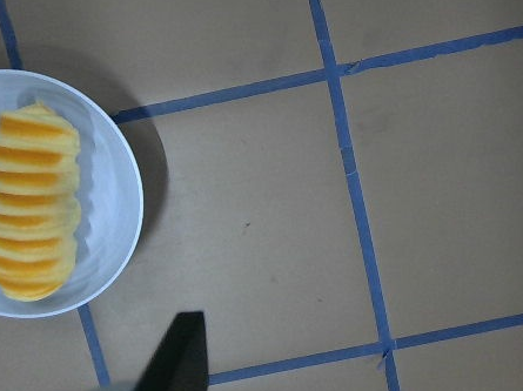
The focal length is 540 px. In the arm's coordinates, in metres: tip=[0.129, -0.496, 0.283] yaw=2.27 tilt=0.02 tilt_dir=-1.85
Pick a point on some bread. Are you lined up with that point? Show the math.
Bread: at (31, 208)
Spot straight below the gripper: (348, 169)
Offset right in the picture ≈ -0.238 m
Offset up in the picture ≈ -0.021 m
Picture right, in the arm's axes = (cos(yaw), sin(yaw)) = (cos(2.27), sin(2.27)) = (-0.644, 0.765)
Picture up, in the arm's axes = (-sin(yaw), cos(yaw)) = (-0.765, -0.644)
Move = offset right × picture right + offset up × picture up = -0.238 × (-0.644, 0.765) + (-0.021) × (-0.765, -0.644) = (0.169, -0.169) m
Goal = tip + move = (0.129, -0.496) + (0.169, -0.169) = (0.298, -0.665) m
Distance to move = √(0.169² + (-0.169)²) = 0.239 m
Lined up (within 0.02 m)? 0.239 ≥ 0.02, so no
